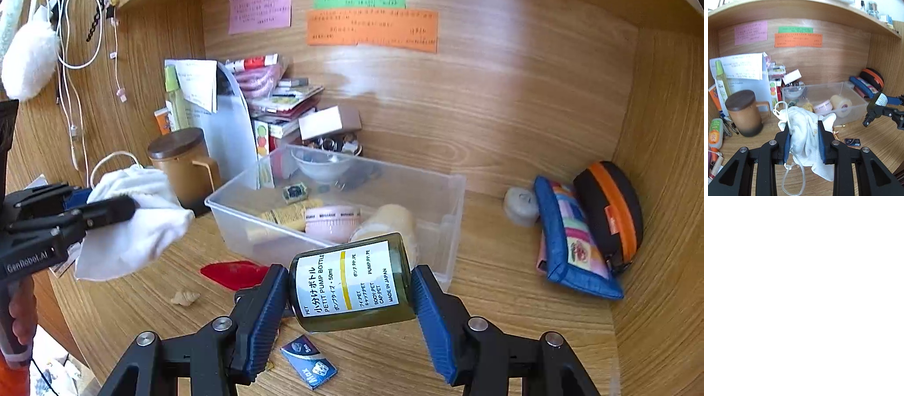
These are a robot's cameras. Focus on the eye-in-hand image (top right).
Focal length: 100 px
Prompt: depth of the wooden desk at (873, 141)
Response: The depth is 24.0 cm.

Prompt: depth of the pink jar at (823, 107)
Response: The depth is 29.2 cm.

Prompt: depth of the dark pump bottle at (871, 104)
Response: The depth is 18.2 cm.

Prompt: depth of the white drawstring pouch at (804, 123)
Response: The depth is 11.9 cm.

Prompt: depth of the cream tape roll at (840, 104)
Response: The depth is 30.2 cm.

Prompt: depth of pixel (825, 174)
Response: The depth is 9.4 cm.

